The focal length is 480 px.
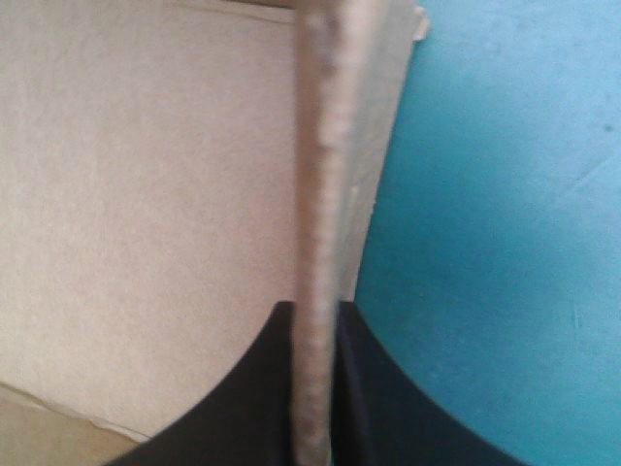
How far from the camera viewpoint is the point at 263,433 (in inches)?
2.60

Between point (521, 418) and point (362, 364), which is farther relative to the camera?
point (521, 418)

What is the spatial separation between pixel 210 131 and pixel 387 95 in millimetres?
61

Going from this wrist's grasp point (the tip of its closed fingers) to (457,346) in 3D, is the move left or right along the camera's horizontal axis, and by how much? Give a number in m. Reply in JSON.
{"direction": "right", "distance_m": 0.046}

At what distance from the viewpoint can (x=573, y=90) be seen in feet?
0.428

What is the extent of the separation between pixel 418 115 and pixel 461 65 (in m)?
0.018

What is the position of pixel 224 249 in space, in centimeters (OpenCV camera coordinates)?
(-3.0, 1.4, 17.1)

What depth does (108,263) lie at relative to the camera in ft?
0.614

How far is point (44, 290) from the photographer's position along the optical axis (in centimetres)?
20.1

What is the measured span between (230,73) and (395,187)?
0.065m

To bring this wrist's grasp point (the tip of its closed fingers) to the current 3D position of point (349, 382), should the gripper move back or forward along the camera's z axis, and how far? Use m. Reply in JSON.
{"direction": "back", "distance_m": 0.036}

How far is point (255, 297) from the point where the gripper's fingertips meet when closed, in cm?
5.3

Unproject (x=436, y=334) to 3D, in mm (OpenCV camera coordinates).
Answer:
(41, 40, 157)

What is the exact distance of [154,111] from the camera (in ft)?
0.547

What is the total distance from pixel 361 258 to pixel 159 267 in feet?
0.251

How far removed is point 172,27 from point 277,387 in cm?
12.4

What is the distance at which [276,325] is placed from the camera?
0.336 ft

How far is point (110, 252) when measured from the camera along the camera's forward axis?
7.31 inches

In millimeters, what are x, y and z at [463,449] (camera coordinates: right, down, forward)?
(20, 31, 63)

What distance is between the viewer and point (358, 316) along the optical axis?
4.31 inches

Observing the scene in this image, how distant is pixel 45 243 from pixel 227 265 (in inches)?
3.16

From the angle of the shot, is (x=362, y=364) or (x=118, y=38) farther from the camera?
(x=118, y=38)

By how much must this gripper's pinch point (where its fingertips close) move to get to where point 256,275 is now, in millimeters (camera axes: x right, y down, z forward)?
(-20, -9, 47)

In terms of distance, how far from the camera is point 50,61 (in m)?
0.175
